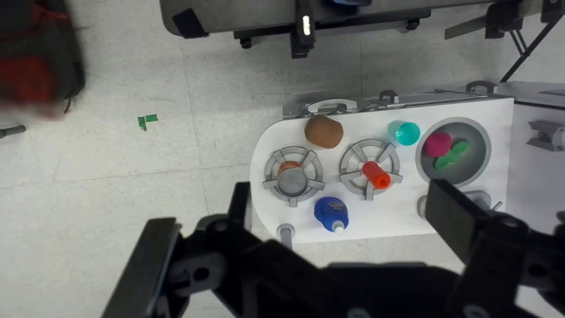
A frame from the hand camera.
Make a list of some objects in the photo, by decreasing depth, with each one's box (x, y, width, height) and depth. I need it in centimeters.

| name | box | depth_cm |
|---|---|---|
| pink object | [424, 132, 28, 26] | 73.2 |
| blue bottle | [314, 197, 35, 38] | 69.3 |
| teal cup | [388, 120, 32, 26] | 66.7 |
| red cylinder | [362, 161, 29, 28] | 64.6 |

